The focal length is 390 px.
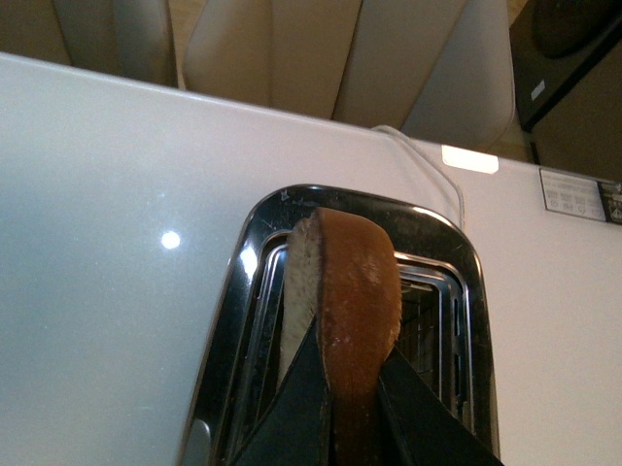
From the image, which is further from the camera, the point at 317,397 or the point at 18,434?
the point at 18,434

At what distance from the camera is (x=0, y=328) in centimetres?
34.9

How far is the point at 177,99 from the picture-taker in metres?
0.498

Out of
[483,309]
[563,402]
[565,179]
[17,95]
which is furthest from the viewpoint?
[565,179]

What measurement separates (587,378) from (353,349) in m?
0.474

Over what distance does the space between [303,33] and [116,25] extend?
0.289 metres

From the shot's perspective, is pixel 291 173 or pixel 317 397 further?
pixel 291 173

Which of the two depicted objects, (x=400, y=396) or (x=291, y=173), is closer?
(x=400, y=396)

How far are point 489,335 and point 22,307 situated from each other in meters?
0.397

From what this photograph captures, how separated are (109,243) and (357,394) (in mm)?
394

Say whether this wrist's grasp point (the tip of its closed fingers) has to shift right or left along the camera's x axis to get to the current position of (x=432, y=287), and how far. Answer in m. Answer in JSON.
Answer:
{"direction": "right", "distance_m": 0.063}

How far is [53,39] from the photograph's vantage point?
66.8 cm

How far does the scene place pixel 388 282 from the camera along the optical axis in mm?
85

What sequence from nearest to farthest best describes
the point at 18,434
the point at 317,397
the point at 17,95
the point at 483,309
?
the point at 317,397 → the point at 483,309 → the point at 18,434 → the point at 17,95

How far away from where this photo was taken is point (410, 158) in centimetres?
51.5

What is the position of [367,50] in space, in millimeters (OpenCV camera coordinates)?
(91, -301, 620)

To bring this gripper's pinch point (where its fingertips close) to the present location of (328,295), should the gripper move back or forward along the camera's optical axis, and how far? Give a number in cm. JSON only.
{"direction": "back", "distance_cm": 2.1}

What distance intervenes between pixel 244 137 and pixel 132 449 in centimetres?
35.4

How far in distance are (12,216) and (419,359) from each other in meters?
0.420

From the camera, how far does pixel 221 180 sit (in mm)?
455

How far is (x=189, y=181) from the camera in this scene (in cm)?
44.7

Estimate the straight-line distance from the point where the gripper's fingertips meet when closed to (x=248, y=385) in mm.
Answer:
103

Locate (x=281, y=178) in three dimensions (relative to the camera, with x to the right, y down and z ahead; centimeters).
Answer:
(-3.6, -7.2, 46.9)

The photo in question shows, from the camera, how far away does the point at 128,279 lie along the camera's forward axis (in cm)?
38.6

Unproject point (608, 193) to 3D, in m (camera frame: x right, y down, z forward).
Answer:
(0.421, -0.062, 0.542)

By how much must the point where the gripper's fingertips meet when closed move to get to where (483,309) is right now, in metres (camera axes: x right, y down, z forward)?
(0.091, 0.019, 0.121)

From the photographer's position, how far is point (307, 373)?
0.074 metres
